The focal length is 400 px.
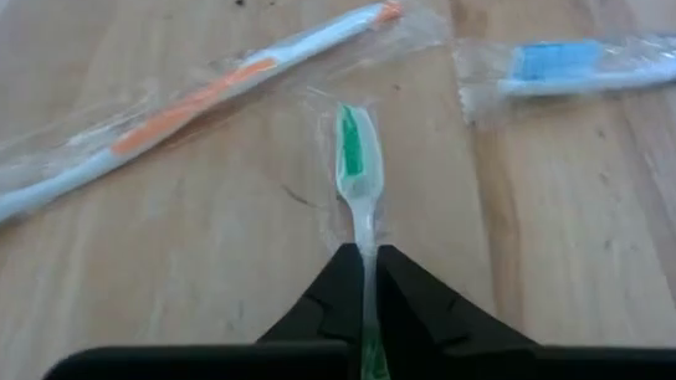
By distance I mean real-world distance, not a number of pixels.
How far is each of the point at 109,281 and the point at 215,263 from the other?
2.4 centimetres

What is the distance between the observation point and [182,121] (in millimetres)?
107

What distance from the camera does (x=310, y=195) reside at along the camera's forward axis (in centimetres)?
10.0

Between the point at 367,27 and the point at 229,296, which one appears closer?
the point at 229,296

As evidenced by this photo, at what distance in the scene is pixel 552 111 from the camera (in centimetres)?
9.9

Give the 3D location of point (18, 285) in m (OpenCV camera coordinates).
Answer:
(-0.073, 0.022, 0.090)

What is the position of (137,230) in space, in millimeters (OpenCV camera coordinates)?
(-48, 10, 95)

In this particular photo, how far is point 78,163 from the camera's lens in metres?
0.10

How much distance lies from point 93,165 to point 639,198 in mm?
132

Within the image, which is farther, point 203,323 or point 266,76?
point 266,76

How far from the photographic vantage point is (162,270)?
9.0 cm

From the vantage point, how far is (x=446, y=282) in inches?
3.38

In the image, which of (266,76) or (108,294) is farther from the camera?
(266,76)

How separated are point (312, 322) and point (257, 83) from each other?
0.227 ft

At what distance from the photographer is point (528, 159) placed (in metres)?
0.10

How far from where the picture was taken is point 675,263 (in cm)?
8.8
